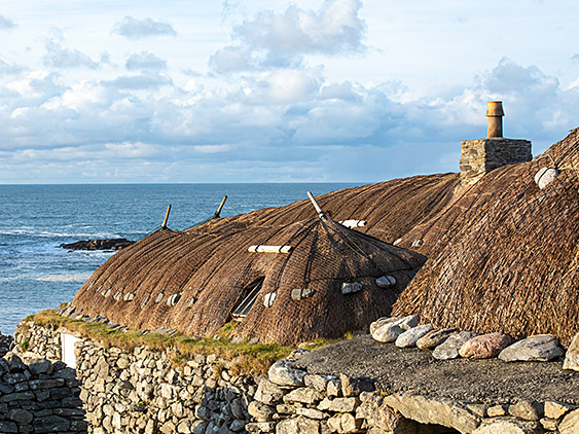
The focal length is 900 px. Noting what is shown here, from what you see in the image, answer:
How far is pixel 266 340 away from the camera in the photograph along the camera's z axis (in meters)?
17.6

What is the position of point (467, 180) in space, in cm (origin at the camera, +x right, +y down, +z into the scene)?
(448, -91, 2326)

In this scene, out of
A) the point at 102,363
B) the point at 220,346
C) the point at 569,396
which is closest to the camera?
the point at 569,396

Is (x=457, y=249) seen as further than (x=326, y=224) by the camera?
No

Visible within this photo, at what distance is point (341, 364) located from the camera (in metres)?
8.93

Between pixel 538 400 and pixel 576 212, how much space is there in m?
2.50

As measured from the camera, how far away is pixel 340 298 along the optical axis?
702 inches

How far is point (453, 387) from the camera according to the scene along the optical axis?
7802 mm

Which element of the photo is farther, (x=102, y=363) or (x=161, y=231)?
(x=161, y=231)

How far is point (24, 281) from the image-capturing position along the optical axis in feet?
215

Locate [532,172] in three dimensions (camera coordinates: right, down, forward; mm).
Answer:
(2570, -467, 9839)

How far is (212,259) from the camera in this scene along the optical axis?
2242 cm

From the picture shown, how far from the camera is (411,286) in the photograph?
10247 millimetres

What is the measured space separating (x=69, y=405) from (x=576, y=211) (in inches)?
351

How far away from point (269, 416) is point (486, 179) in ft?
35.9

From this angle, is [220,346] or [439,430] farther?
[220,346]

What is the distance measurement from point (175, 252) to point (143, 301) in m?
2.16

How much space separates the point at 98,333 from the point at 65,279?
45.8 metres

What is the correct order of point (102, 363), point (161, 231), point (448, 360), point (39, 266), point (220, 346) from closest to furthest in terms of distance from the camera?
1. point (448, 360)
2. point (220, 346)
3. point (102, 363)
4. point (161, 231)
5. point (39, 266)

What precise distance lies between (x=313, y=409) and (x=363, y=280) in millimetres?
9729

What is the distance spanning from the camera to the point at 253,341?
1784 cm

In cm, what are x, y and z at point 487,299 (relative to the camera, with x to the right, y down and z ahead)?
(194, 82, 898)

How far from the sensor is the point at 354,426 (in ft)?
26.8
